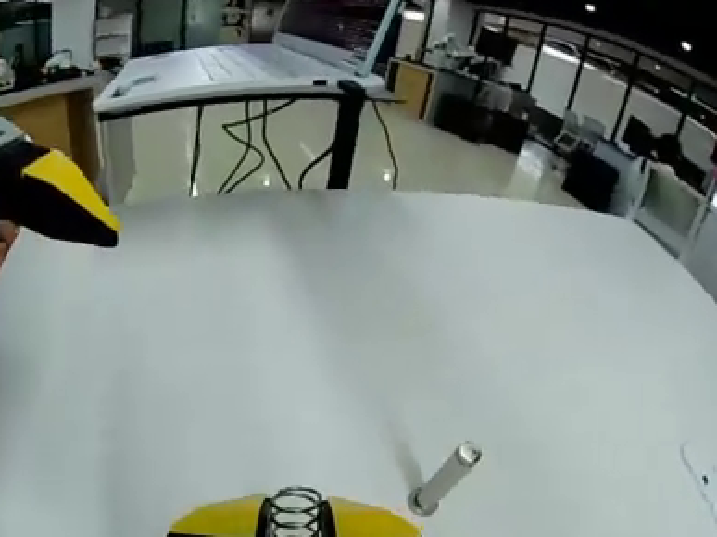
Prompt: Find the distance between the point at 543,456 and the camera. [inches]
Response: 8.7 in

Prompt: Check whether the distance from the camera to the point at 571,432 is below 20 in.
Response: yes

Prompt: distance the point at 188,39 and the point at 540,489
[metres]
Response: 6.464 m

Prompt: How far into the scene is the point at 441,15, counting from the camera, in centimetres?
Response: 502.6 cm

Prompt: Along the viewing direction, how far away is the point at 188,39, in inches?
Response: 191.0 in

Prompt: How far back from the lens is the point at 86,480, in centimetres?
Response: 14.2 cm

